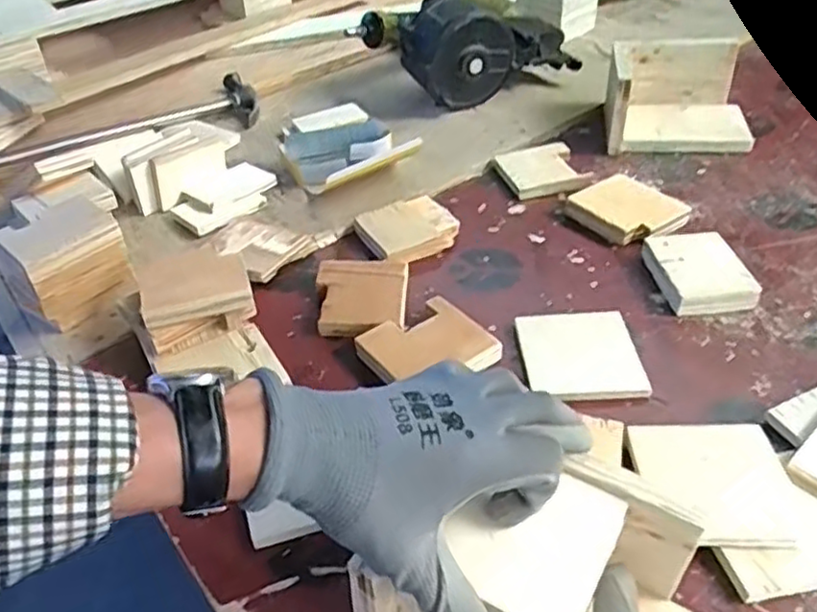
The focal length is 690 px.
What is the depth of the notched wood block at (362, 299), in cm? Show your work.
Edges: (316, 285), (407, 285)
Physical size ~ 8.4 cm
Size in pixels = 407 - 316 = 91 px
Depth = focal length * physical size / size in pixels = 690 * 8.4 / 91 = 63.7 cm
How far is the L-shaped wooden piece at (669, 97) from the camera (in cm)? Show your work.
Edges: (605, 132), (751, 133)
Physical size ~ 17.2 cm
Size in pixels = sqrt((751 - 605)**2 + (133 - 132)**2) = 146 px
Depth = focal length * physical size / size in pixels = 690 * 17.2 / 146 = 81.3 cm
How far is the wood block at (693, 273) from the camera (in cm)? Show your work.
Edges: (644, 239), (757, 304)
Physical size ~ 11.6 cm
Size in pixels = sqrt((757 - 644)**2 + (304 - 239)**2) = 130 px
Depth = focal length * physical size / size in pixels = 690 * 11.6 / 130 = 61.6 cm
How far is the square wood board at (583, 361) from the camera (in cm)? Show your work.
Edges: (522, 362), (639, 355)
Physical size ~ 9.6 cm
Size in pixels = sqrt((639 - 522)**2 + (362 - 355)**2) = 117 px
Depth = focal length * physical size / size in pixels = 690 * 9.6 / 117 = 56.6 cm
